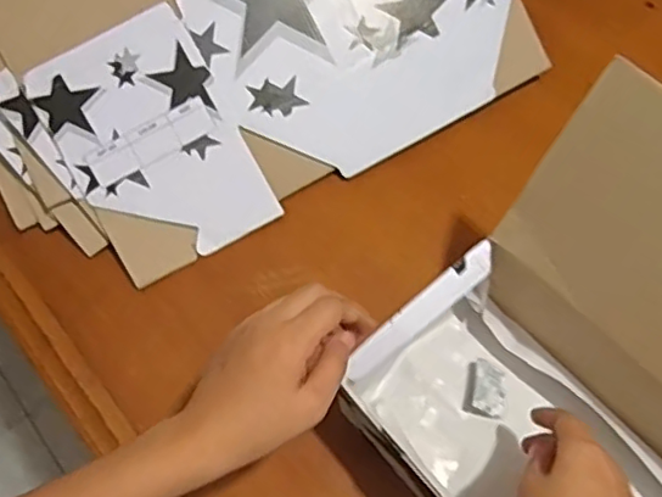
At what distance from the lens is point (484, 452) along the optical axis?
1.661 ft

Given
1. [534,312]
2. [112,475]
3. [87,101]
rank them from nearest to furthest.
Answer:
[112,475] → [534,312] → [87,101]

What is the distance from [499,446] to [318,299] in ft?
0.661

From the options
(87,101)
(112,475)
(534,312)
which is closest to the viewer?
(112,475)

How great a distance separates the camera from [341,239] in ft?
1.966

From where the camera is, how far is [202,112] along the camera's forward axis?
589mm

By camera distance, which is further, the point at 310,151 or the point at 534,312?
the point at 310,151

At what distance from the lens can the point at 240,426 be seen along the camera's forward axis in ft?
1.211

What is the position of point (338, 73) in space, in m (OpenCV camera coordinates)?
(0.007, -0.152, 0.603)

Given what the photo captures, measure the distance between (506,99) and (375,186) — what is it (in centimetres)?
14.5

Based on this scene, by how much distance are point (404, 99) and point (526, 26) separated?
13.2cm

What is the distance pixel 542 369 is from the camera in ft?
1.669

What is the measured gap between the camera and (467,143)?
0.613m

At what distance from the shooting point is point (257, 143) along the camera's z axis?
599 mm

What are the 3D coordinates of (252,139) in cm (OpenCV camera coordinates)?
(-6.8, -9.4, 59.8)

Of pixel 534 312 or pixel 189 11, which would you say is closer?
pixel 534 312

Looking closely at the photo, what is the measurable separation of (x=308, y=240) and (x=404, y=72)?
0.562 feet

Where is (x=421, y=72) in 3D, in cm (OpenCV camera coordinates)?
(8.0, -15.6, 61.4)

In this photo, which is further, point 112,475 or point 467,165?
point 467,165

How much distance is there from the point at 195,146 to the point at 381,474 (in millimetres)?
307

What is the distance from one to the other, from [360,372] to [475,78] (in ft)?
0.990

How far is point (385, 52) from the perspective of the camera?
608 millimetres

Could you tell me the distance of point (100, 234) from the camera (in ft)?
1.941
